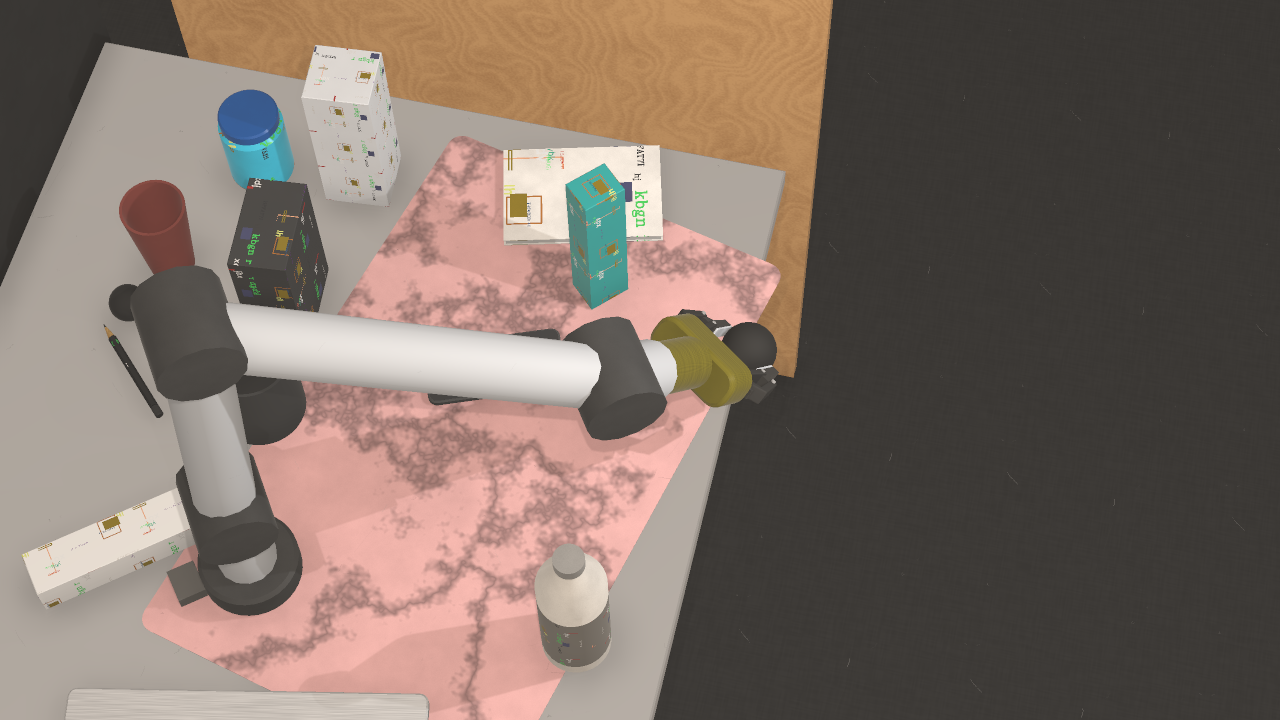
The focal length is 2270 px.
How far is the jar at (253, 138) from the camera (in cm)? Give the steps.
Real size ≈ 6.7 cm
Edges: (223, 146), (285, 130)
Size in the image = √((285 − 223)² + (146 − 130)²) = 64 px
Depth = focal length × real size ÷ size in the image = 2270 × 6.7 ÷ 64 = 237.6 cm
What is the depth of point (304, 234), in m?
2.307
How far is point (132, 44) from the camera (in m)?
3.599
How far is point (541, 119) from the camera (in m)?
2.862
